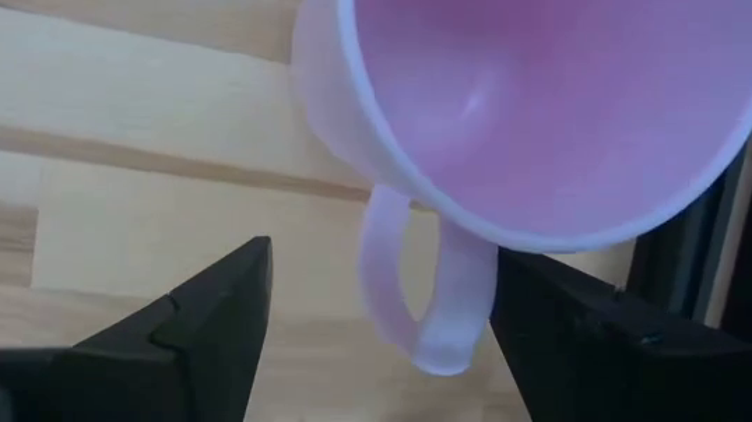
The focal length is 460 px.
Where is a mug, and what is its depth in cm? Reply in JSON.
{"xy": [536, 57], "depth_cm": 15.1}
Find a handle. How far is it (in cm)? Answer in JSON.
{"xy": [436, 340], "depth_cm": 9.7}
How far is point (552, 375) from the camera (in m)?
0.077
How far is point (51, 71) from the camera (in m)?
0.142
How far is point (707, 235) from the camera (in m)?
0.176
